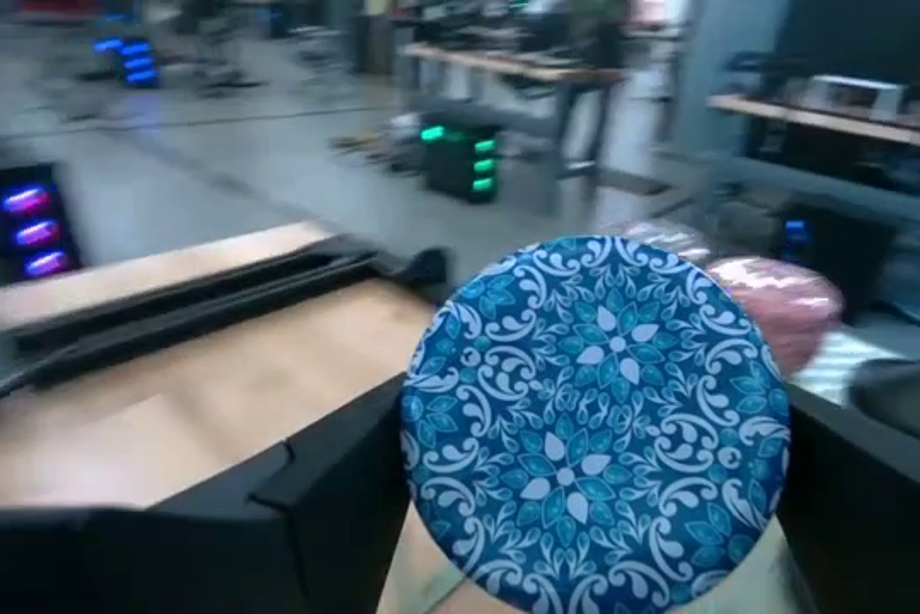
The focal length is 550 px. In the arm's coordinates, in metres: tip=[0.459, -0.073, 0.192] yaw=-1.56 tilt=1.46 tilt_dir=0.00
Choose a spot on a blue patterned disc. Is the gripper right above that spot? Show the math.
Blue patterned disc: at (597, 401)
Going straight down, the gripper lands at: (592, 397)
Gap right in the image ~ -0.002 m
Gap up in the image ~ -0.018 m
Image right, in the arm's axes = (cos(yaw), sin(yaw)) = (cos(-1.56), sin(-1.56)) = (0.011, -1.000)
Image up, in the arm's axes = (-sin(yaw), cos(yaw)) = (1.000, 0.011)
Move = gap right * image right + gap up * image up = -0.002 * (0.011, -1.000) + (-0.018) * (1.000, 0.011) = (-0.018, 0.002) m
Target = tip + move = (0.459, -0.073) + (-0.018, 0.002) = (0.441, -0.071) m
Distance to move = sqrt((-0.018)**2 + 0.002**2) = 0.018 m
Lined up (within 0.02 m)? 0.018 < 0.02, so yes
